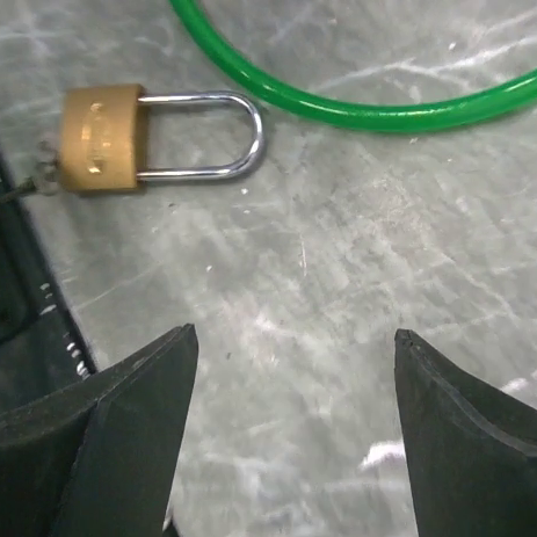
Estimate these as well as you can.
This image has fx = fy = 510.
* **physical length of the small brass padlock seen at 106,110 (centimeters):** 11.0
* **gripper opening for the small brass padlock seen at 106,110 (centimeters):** 4.7
